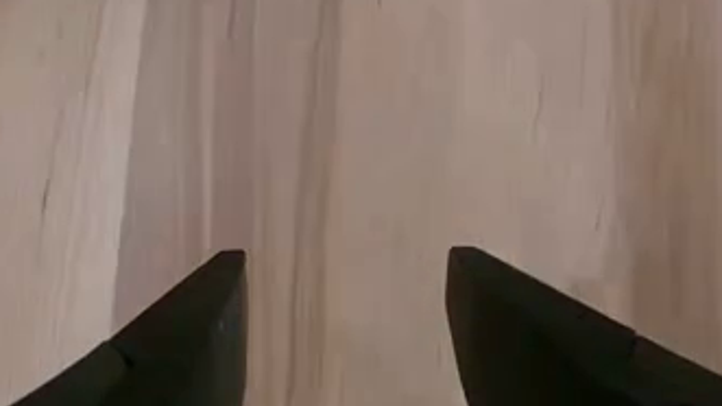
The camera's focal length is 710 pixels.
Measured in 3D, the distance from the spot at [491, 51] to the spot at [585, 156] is 4 cm.
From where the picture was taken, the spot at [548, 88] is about 20 cm away.
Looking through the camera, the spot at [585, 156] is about 20 cm away.
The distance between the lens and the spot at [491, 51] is 20 cm.
